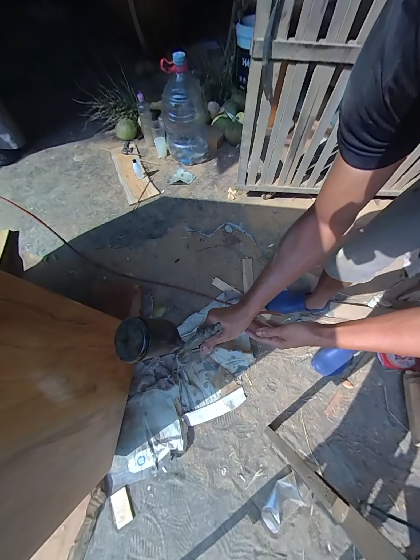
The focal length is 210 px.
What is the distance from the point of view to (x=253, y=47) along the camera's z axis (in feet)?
1.98

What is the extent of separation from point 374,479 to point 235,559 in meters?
0.54

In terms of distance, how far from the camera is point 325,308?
3.174 feet

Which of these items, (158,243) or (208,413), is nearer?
(208,413)

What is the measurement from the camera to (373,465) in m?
0.76

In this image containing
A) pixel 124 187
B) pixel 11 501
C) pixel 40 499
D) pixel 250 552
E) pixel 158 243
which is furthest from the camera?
pixel 124 187

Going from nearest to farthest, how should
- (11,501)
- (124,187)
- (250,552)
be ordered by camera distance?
(11,501), (250,552), (124,187)

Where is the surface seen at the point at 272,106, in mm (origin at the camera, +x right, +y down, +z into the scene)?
(225, -619, 741)

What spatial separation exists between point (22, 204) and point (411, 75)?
158.5 cm

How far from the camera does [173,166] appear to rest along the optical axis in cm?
126.9

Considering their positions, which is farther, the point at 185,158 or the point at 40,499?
the point at 185,158

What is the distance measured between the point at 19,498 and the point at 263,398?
2.487ft

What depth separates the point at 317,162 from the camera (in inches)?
36.52

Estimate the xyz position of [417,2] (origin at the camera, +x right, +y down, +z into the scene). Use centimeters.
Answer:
(15.2, -20.3, 15.2)

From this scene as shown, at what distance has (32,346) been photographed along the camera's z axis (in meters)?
0.36

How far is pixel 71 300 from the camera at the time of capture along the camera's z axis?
448 mm

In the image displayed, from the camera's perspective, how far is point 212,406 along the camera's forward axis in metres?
0.84

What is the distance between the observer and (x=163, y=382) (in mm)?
863

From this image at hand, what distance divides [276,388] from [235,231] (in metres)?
0.76

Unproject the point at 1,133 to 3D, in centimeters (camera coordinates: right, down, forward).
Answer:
(-122.6, -86.3, 122.1)

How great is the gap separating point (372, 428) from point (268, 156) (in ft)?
3.89

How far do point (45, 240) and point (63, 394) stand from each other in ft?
3.07

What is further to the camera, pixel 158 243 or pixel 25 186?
pixel 25 186
